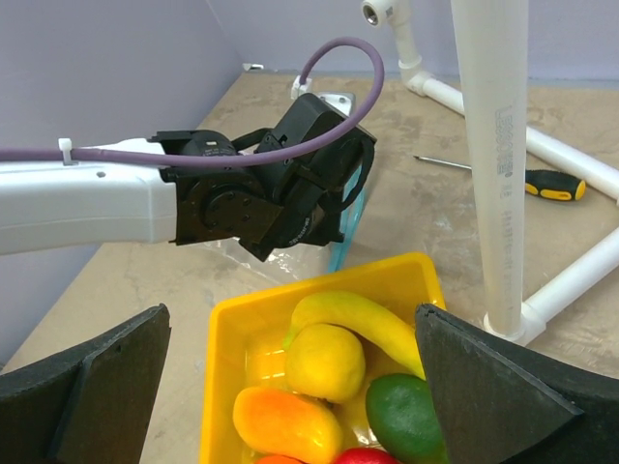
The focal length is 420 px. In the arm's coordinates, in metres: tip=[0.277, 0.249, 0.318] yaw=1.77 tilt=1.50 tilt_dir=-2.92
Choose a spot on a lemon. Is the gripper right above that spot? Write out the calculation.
Lemon: at (324, 367)
Going straight down, the gripper lands: below the image
Error right in the image ≈ -0.067 m
Error up in the image ≈ 0.076 m
Image right, in the arm's axes = (cos(yaw), sin(yaw)) = (cos(1.77), sin(1.77)) = (-0.198, 0.980)
Image up, in the arm's axes = (-sin(yaw), cos(yaw)) = (-0.980, -0.198)
Move = error right · image right + error up · image up = -0.067 · (-0.198, 0.980) + 0.076 · (-0.980, -0.198) = (-0.061, -0.081) m
Target = tip + move = (0.277, 0.249) + (-0.061, -0.081) = (0.216, 0.168) m
Length of the move = √((-0.061)² + (-0.081)²) = 0.101 m
Lined up (within 0.02 m)? 0.101 ≥ 0.02, so no
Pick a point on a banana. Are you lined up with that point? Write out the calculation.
Banana: at (338, 308)
Going straight down, the gripper lands: below the image
Error right in the image ≈ -0.048 m
Error up in the image ≈ 0.129 m
Image right, in the arm's axes = (cos(yaw), sin(yaw)) = (cos(1.77), sin(1.77)) = (-0.198, 0.980)
Image up, in the arm's axes = (-sin(yaw), cos(yaw)) = (-0.980, -0.198)
Move = error right · image right + error up · image up = -0.048 · (-0.198, 0.980) + 0.129 · (-0.980, -0.198) = (-0.117, -0.073) m
Target = tip + move = (0.277, 0.249) + (-0.117, -0.073) = (0.160, 0.176) m
Length of the move = √((-0.117)² + (-0.073)²) = 0.138 m
Lined up (within 0.02 m)? 0.138 ≥ 0.02, so no
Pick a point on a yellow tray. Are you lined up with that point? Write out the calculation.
Yellow tray: at (396, 280)
Going straight down, the gripper lands: below the image
Error right in the image ≈ 0.006 m
Error up in the image ≈ 0.165 m
Image right, in the arm's axes = (cos(yaw), sin(yaw)) = (cos(1.77), sin(1.77)) = (-0.198, 0.980)
Image up, in the arm's axes = (-sin(yaw), cos(yaw)) = (-0.980, -0.198)
Move = error right · image right + error up · image up = 0.006 · (-0.198, 0.980) + 0.165 · (-0.980, -0.198) = (-0.163, -0.027) m
Target = tip + move = (0.277, 0.249) + (-0.163, -0.027) = (0.114, 0.222) m
Length of the move = √((-0.163)² + (-0.027)²) = 0.165 m
Lined up (within 0.02 m)? 0.165 ≥ 0.02, so no
